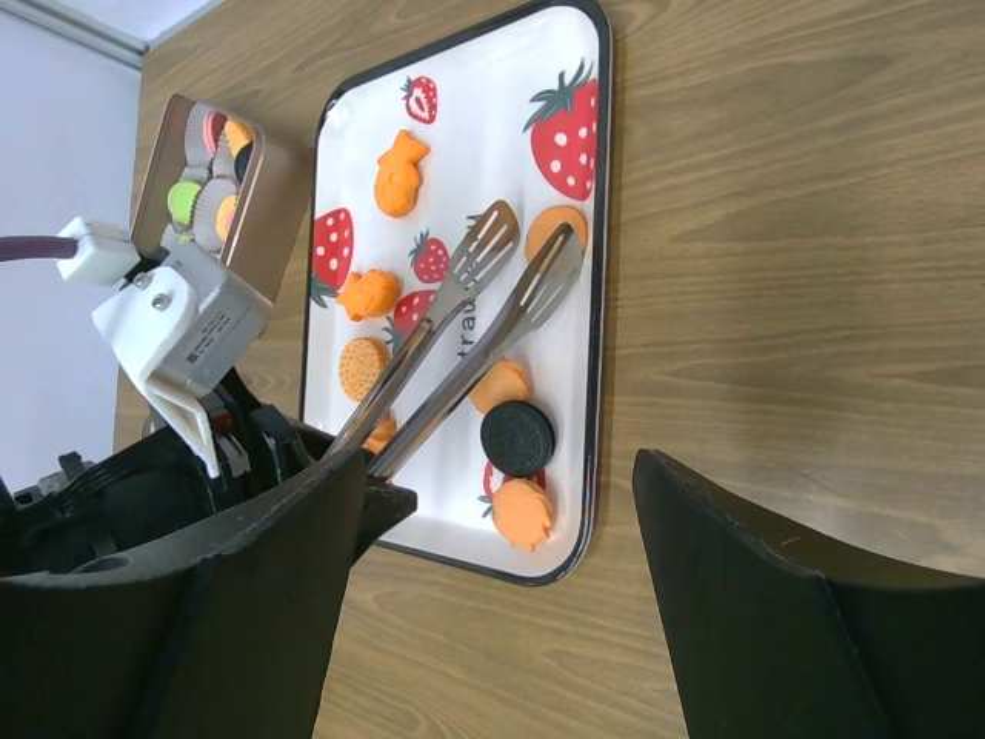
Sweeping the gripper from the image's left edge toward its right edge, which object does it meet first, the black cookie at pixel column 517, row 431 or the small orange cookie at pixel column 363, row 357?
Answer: the small orange cookie
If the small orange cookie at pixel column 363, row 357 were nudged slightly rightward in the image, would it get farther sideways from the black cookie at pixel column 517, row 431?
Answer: no
